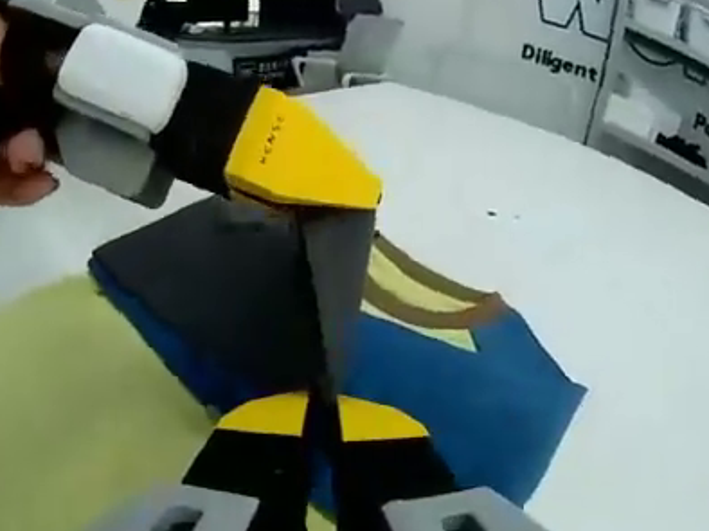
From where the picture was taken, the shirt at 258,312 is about 24 cm away.
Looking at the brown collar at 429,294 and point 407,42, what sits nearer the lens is the brown collar at 429,294.
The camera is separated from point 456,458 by 17 cm.
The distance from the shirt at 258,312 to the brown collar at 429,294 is 12 cm.
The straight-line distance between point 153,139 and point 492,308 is 25 cm.
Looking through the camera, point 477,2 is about 195 cm away.
